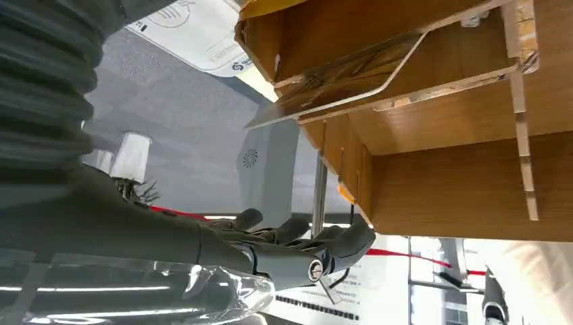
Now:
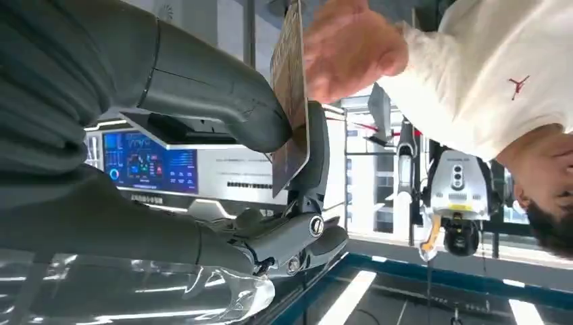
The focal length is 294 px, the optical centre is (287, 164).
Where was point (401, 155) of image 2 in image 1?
[489, 317]
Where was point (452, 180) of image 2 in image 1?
out of view
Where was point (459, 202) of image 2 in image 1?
out of view
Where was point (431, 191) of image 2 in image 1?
out of view
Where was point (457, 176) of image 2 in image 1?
out of view
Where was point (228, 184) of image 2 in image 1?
[276, 297]
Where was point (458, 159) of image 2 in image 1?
out of view
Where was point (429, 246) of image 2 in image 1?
out of view
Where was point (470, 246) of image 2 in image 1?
out of view
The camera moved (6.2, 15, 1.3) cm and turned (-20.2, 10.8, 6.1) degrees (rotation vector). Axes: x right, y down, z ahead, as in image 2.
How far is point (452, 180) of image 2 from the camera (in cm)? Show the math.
In image 1: out of view, so can't triangulate
Depth by eye ≈ 158.8 cm
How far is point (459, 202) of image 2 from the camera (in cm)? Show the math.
In image 1: out of view, so can't triangulate
Depth by eye ≈ 157.6 cm
